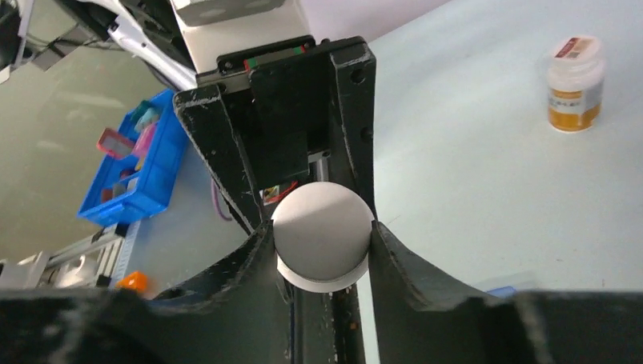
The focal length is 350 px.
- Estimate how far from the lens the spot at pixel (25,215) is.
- Around 164.2 centimeters.
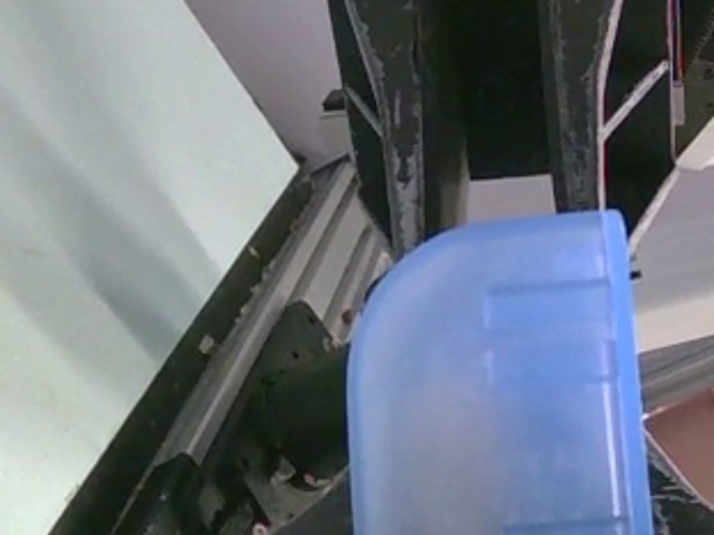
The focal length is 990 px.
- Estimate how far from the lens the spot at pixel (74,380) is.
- Around 45.1 centimeters.
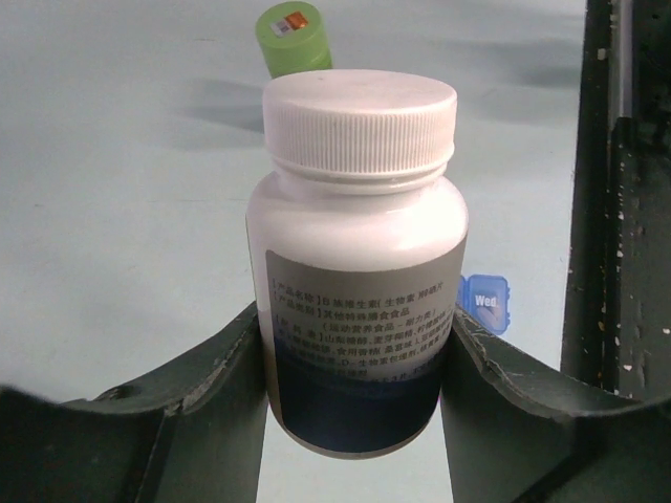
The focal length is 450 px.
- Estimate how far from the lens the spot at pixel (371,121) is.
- Around 7.5 centimeters.
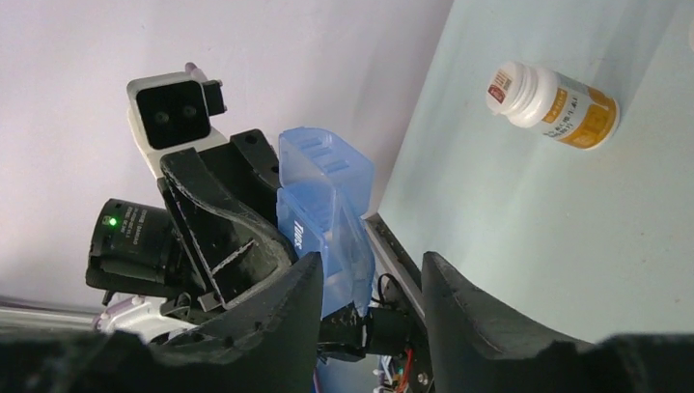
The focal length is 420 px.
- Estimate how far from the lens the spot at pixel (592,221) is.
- Around 33.3 centimeters.
